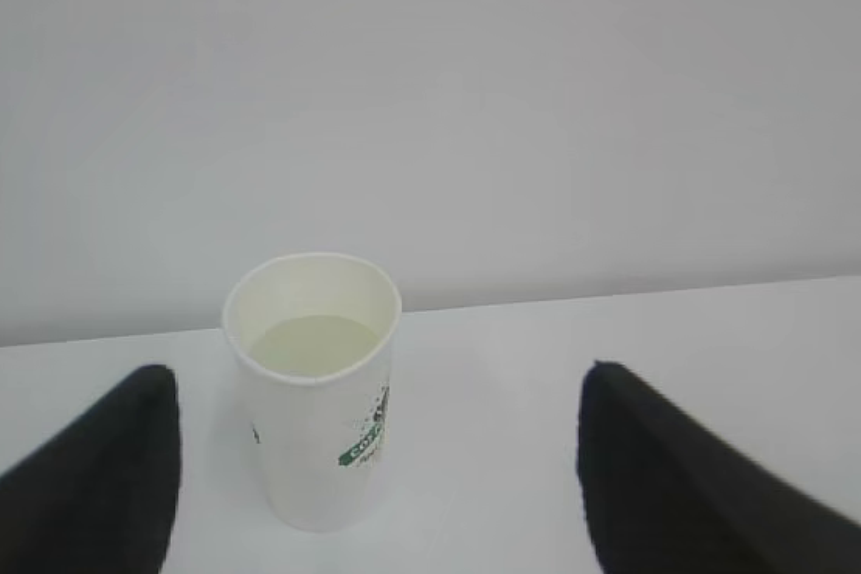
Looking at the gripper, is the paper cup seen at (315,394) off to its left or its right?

Left

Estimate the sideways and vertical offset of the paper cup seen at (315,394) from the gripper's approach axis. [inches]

Left: 0.9 inches, down: 4.0 inches

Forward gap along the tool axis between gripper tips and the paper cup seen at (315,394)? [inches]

Approximately 6.2 inches

